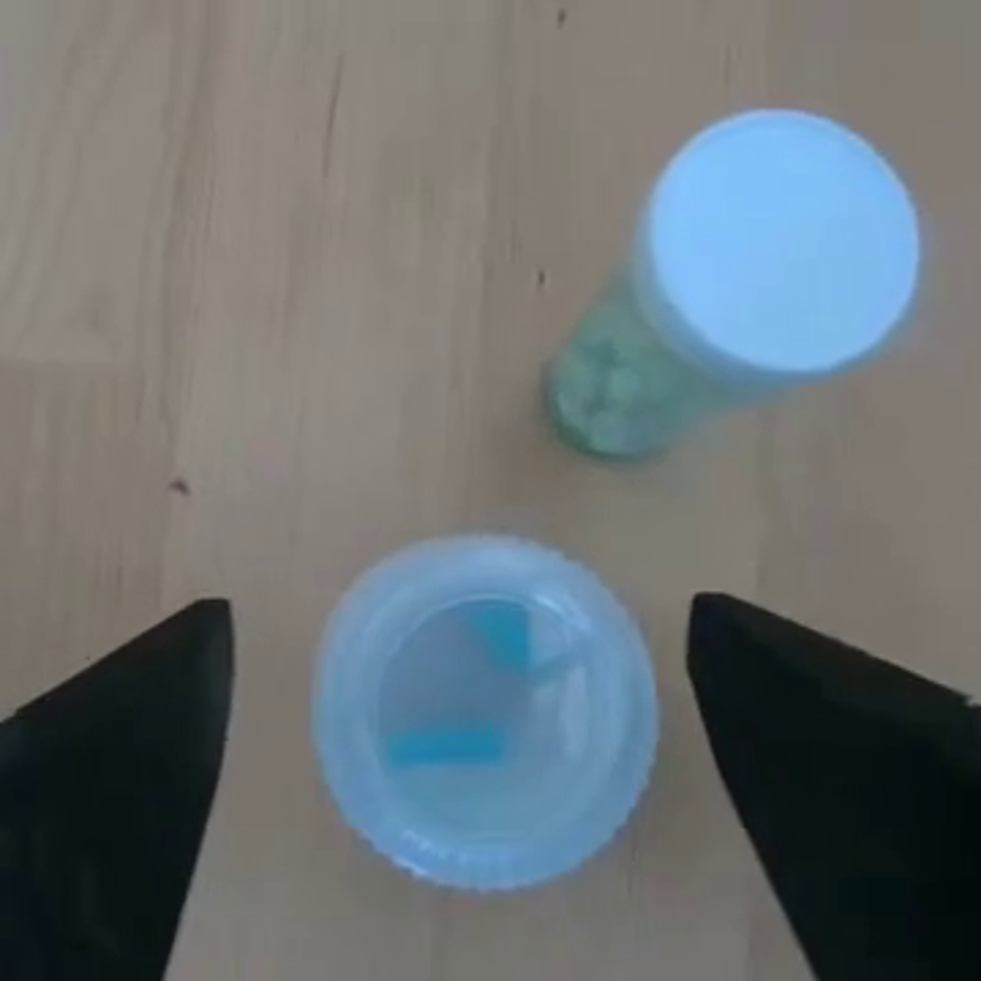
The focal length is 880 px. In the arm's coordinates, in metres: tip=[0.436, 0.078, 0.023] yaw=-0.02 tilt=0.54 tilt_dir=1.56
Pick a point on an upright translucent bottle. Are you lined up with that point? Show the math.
Upright translucent bottle: pixel (483, 707)
Where the gripper would land: (483, 636)
Error right in the image: about -0.003 m
Error up in the image: about -0.006 m
Image right, in the arm's axes = (cos(yaw), sin(yaw)) = (cos(-0.02), sin(-0.02)) = (1.000, -0.020)
Image up, in the arm's axes = (-sin(yaw), cos(yaw)) = (0.020, 1.000)
Move = error right * image right + error up * image up = -0.003 * (1.000, -0.020) + (-0.006) * (0.020, 1.000) = (-0.003, -0.006) m
Goal = tip + move = (0.436, 0.078) + (-0.003, -0.006) = (0.433, 0.072) m
Length of the move = sqrt((-0.003)^2 + (-0.006)^2) = 0.007 m
Lined up (within 0.02 m)? 0.007 < 0.02, so yes
